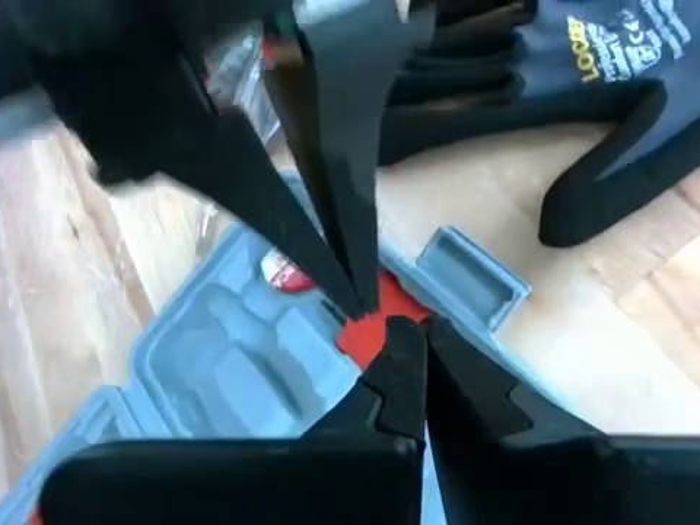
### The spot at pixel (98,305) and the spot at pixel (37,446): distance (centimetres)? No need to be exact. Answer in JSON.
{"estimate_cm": 8}

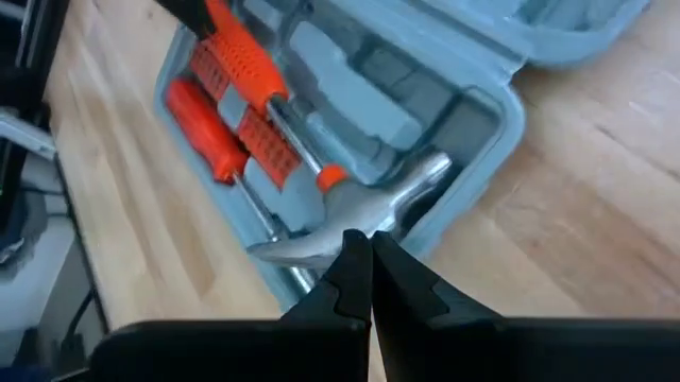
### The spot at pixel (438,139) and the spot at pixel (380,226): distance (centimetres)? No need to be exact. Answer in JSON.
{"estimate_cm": 4}

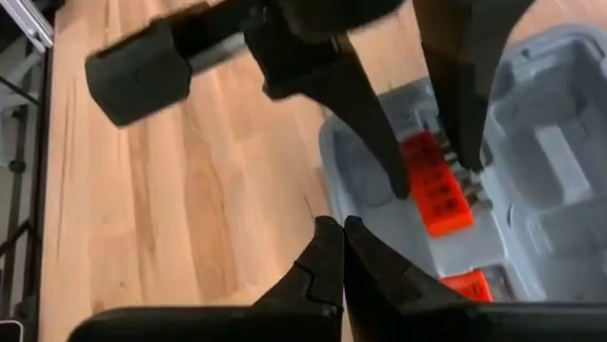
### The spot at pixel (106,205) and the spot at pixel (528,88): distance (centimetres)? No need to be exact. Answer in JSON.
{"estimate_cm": 27}

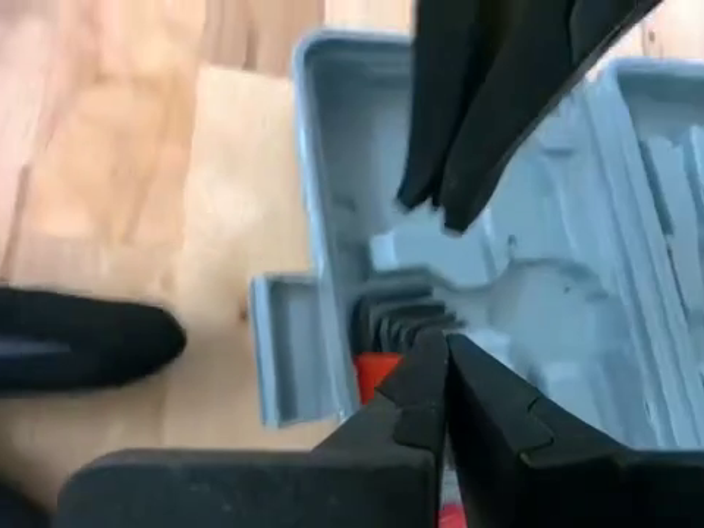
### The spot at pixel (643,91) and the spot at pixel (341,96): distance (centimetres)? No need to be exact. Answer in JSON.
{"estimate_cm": 15}

